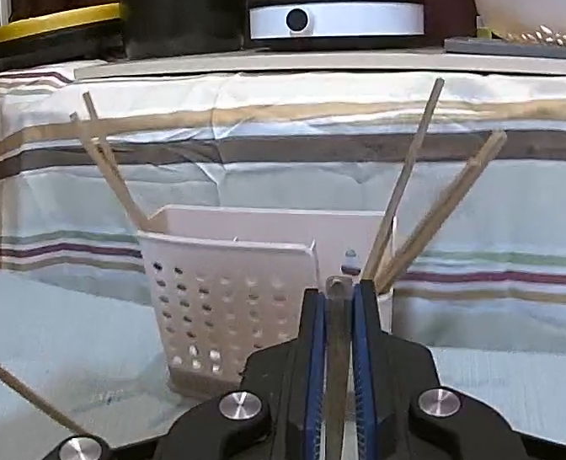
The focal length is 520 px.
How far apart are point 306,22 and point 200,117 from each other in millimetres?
178

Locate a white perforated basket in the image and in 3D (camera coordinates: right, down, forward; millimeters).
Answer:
(223, 291), at (-43, 44, 367)

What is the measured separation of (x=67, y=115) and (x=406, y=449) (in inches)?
26.89

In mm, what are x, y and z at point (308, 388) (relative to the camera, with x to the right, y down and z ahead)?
(4, 29, 91)

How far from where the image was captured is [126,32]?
2.573ft

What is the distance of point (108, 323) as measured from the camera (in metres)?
0.53

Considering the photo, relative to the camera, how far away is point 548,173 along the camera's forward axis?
44.5 centimetres

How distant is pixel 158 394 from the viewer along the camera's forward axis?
1.368 ft

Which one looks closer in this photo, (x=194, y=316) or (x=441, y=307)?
(x=194, y=316)

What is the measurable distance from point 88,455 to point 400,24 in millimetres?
657

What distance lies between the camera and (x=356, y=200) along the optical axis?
0.53 metres

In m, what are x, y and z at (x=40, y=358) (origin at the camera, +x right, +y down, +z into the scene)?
(-0.243, 0.131, 0.465)

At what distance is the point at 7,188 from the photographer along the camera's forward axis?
75.1cm

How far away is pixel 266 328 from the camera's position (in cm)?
36.8

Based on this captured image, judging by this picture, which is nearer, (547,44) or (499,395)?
(499,395)

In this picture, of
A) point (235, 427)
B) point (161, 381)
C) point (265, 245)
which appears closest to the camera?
point (235, 427)

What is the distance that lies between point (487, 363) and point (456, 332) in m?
0.12

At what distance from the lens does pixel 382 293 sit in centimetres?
34.4
